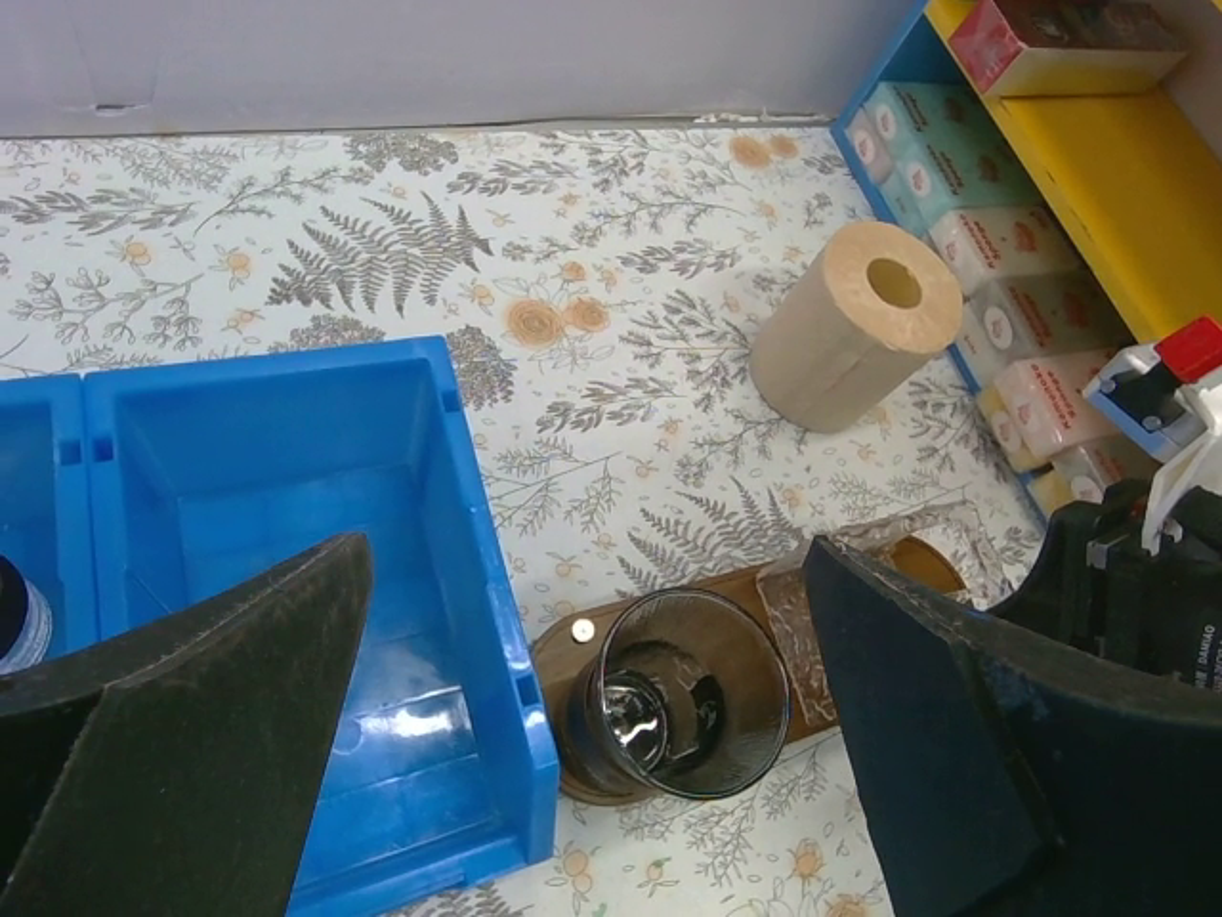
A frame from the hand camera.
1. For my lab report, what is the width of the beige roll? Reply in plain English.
To fit around the beige roll, the fingers should spread 9.1 centimeters.
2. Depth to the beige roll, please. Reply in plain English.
The beige roll sits 46.3 centimeters from the camera.
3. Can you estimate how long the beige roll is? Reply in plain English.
The estimated length of the beige roll is 14.5 centimeters.
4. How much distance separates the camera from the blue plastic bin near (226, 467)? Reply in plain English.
The depth of the blue plastic bin near (226, 467) is 38.2 centimeters.
